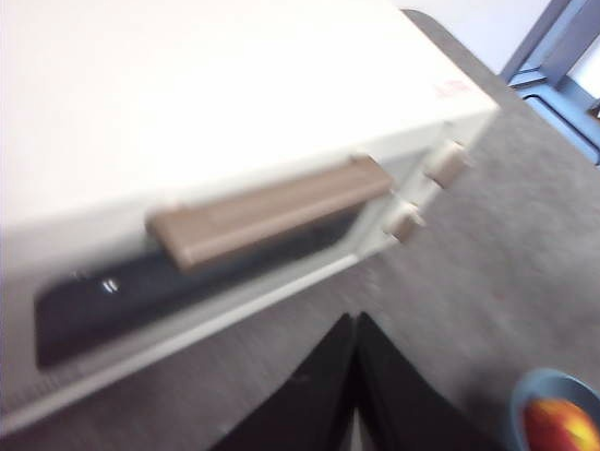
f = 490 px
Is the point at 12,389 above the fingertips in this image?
no
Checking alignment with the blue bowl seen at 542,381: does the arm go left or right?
right
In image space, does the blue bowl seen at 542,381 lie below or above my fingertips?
below
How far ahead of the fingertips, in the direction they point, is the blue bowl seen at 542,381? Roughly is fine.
0.25 metres
